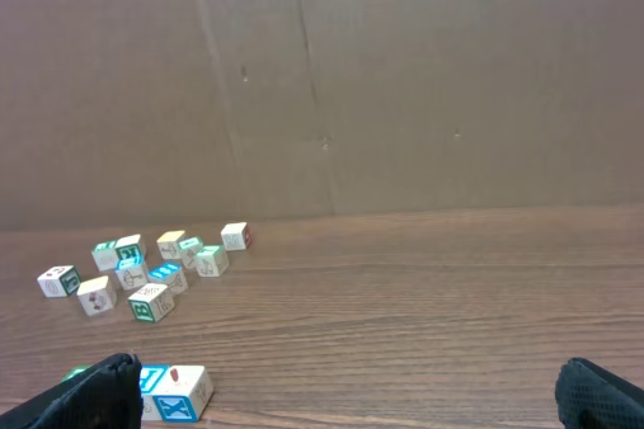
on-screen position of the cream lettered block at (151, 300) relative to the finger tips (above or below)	above
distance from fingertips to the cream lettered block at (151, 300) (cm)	41.5
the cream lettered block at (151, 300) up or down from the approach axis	down
